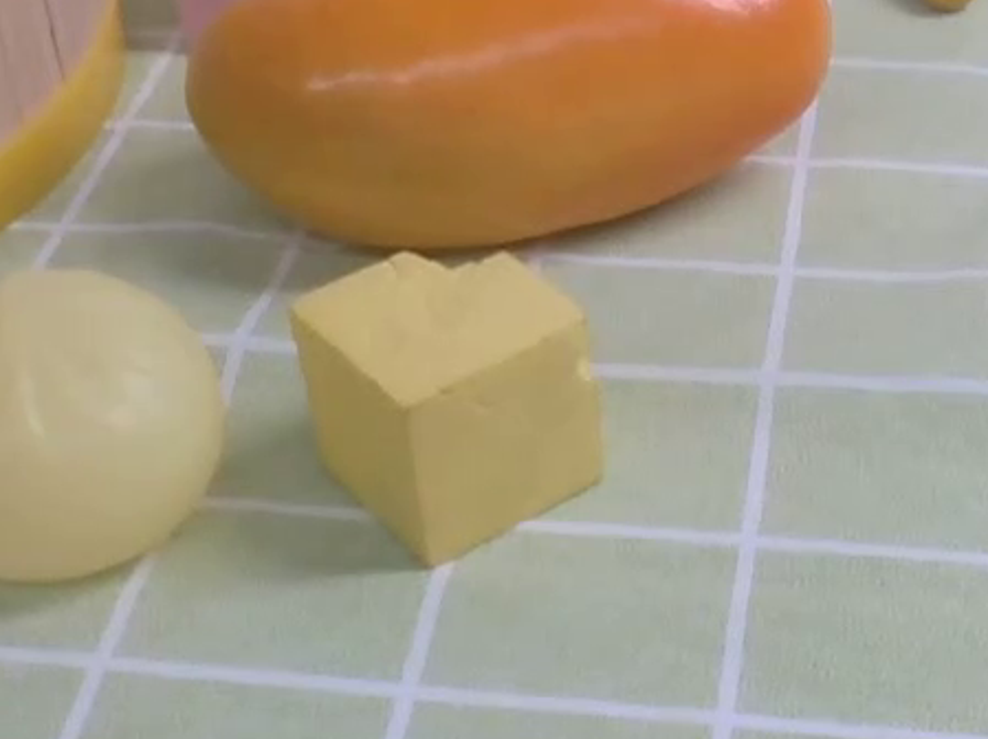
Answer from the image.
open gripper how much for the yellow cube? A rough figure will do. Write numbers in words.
five centimetres

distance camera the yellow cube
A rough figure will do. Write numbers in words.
thirty-one centimetres

